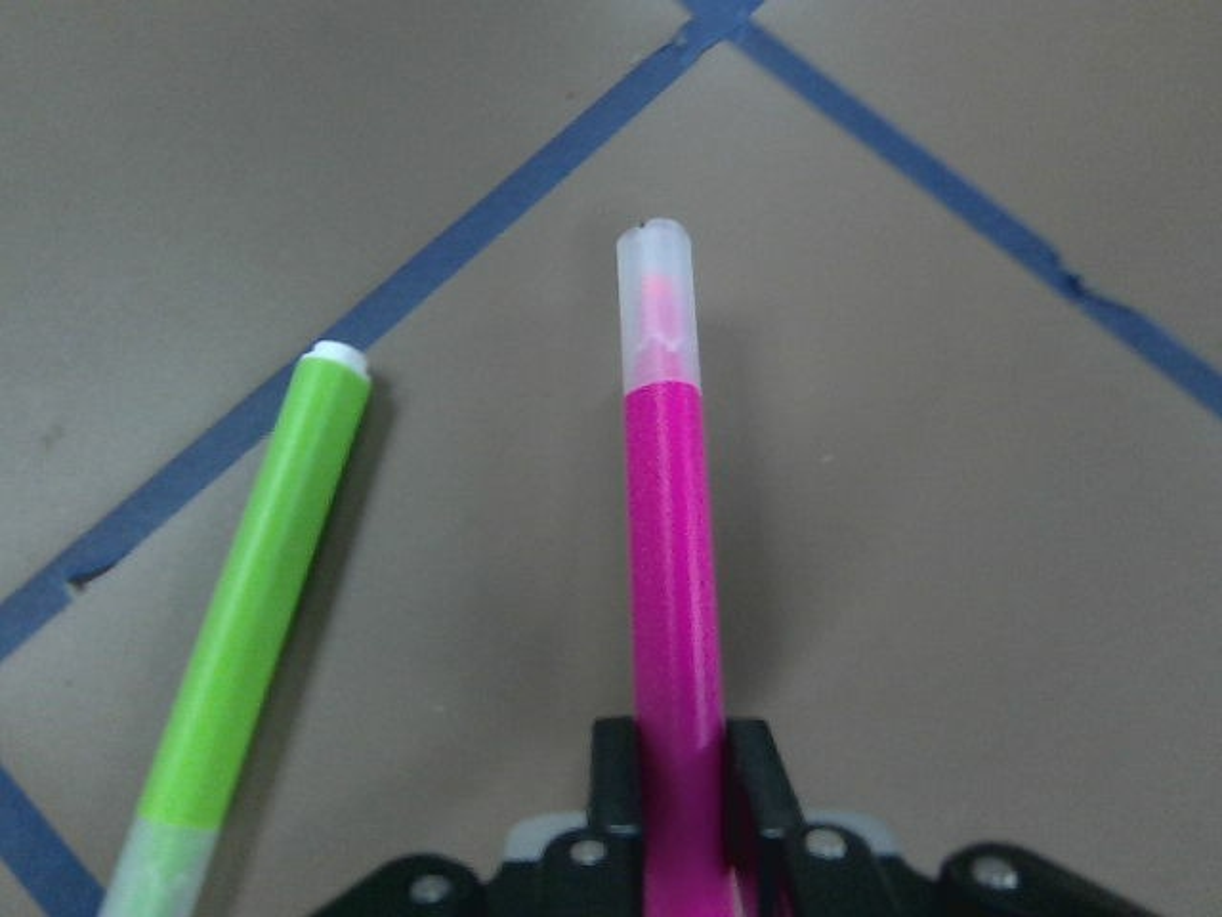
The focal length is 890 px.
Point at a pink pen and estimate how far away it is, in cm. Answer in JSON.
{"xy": [680, 721], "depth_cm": 14.6}
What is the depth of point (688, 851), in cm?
14.0
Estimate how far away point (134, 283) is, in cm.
20.7
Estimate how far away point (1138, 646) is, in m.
0.187
